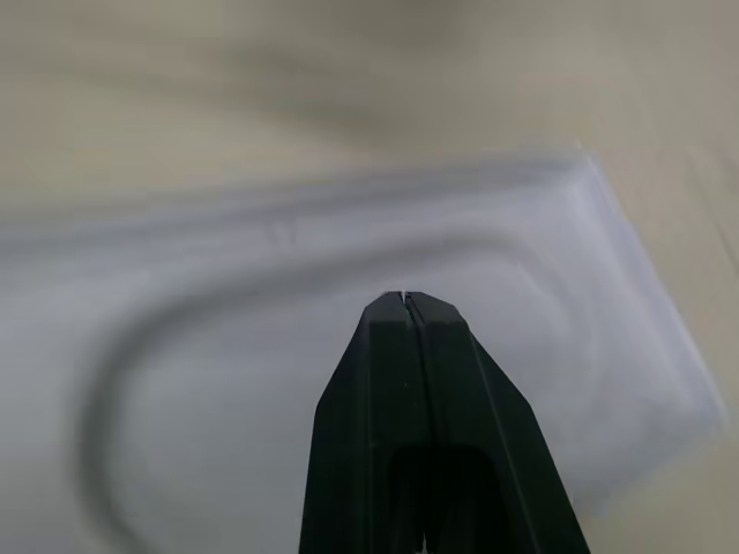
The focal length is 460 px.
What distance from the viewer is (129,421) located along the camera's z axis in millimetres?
95

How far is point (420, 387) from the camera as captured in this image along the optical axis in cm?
6.4

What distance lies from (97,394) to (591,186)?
0.606 ft

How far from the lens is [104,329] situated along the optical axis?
0.099 meters

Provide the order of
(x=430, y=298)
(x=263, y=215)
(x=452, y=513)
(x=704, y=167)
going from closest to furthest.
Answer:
(x=452, y=513)
(x=430, y=298)
(x=263, y=215)
(x=704, y=167)

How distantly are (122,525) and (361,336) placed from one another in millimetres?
62

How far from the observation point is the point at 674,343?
170mm

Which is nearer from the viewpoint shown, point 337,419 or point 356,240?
point 337,419

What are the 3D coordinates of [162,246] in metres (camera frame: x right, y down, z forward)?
(-0.048, -0.007, 0.109)

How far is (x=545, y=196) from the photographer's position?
0.563ft

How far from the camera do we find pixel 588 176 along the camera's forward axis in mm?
186

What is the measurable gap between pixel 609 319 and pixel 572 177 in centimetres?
5.9

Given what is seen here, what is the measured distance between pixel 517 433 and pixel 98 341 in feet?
0.284

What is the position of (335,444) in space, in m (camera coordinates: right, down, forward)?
(-0.004, 0.022, 0.060)

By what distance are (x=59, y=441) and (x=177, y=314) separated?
34 mm

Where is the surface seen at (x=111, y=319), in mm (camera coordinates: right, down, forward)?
(-56, 9, 100)

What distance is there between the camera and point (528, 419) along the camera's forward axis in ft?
0.207

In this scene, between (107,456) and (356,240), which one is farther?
(356,240)

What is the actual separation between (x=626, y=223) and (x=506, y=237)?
0.219 feet

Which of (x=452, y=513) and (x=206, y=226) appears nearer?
(x=452, y=513)

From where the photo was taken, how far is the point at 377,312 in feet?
0.267

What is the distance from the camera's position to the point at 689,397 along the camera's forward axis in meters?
0.163

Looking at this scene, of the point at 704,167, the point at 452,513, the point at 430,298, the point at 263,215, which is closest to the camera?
the point at 452,513
